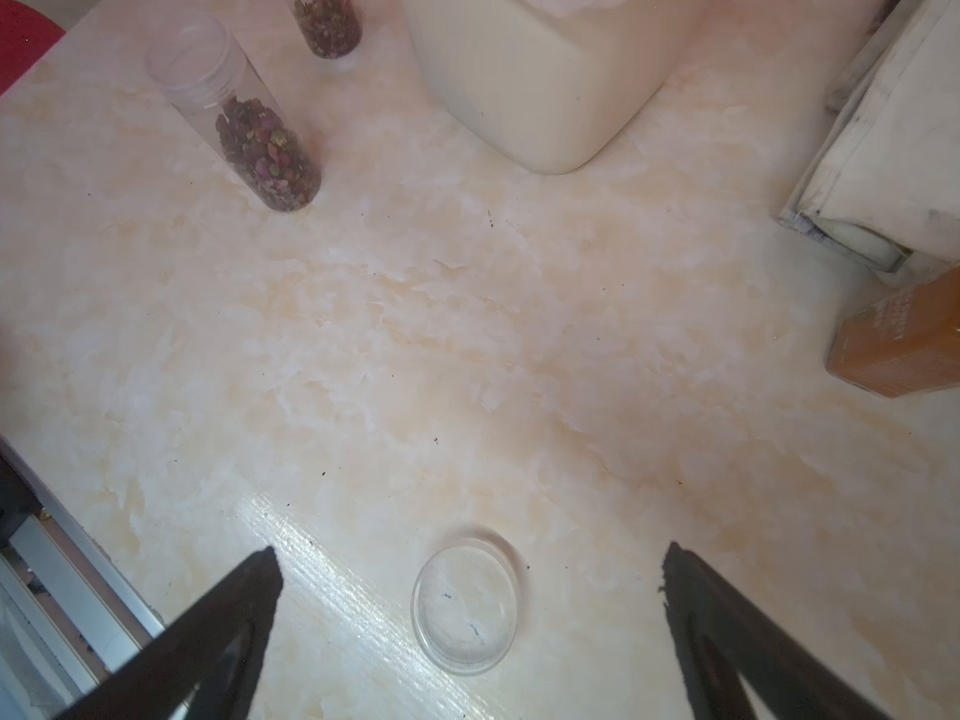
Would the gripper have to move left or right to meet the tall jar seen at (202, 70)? Left
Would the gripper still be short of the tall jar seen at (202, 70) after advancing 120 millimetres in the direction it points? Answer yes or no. Yes
